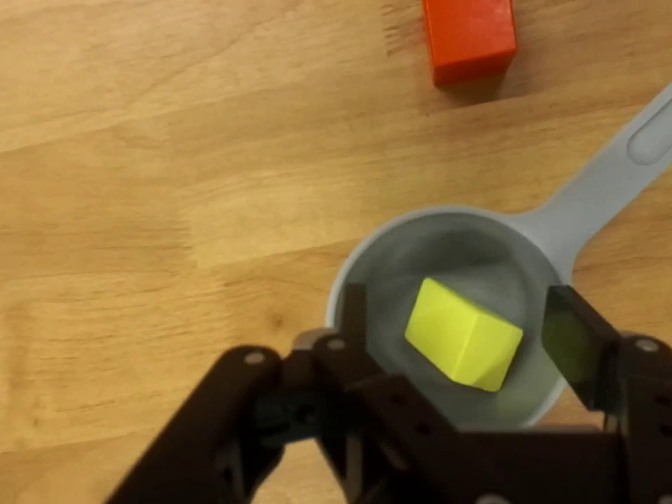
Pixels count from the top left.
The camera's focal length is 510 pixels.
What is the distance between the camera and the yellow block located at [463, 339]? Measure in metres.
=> Around 0.18 metres
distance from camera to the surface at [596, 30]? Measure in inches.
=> Around 8 inches
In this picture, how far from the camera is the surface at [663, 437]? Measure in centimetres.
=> Around 8 centimetres
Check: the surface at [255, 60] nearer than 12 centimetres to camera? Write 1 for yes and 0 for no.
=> 0
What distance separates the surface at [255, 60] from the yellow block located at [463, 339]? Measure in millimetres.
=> Around 159 millimetres
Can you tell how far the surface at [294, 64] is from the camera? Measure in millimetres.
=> Around 239 millimetres
